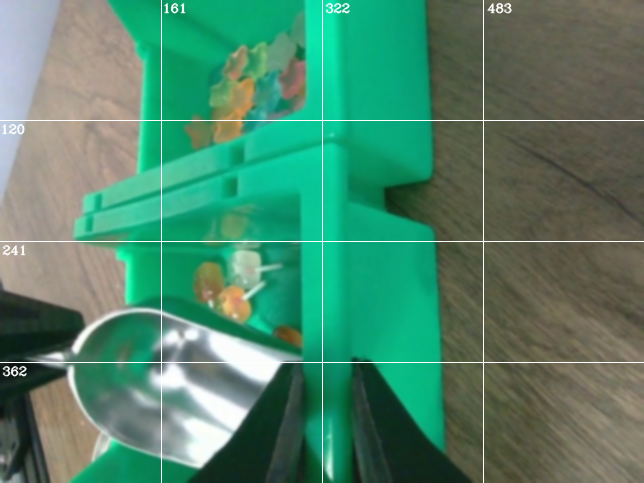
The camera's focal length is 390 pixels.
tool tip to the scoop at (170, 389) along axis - 1.5 inches.
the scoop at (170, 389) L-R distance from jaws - Left 2.3 inches.
